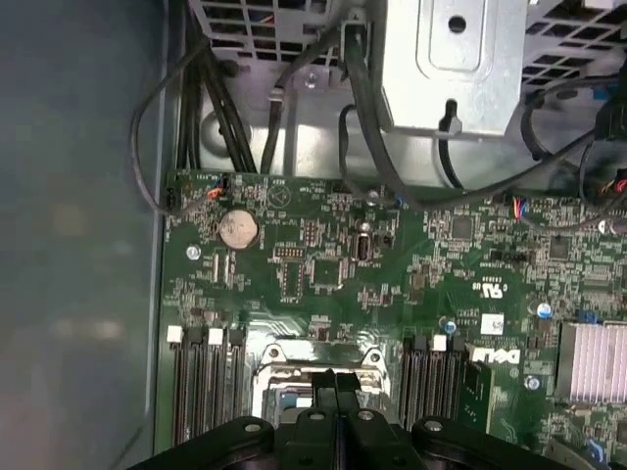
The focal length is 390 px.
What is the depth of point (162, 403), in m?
0.21
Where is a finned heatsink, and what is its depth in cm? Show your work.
Pixel: (593, 350)
Endpoints: (591, 402), (593, 326)
Apparent size = √((593 − 591)² + (402 − 326)²) = 76 px
True size ≈ 4.4 cm
Distance from the camera = focal length × true size / apparent size = 390 × 4.4 / 76 = 22.6 cm
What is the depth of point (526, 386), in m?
0.22
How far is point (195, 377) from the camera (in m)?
0.21
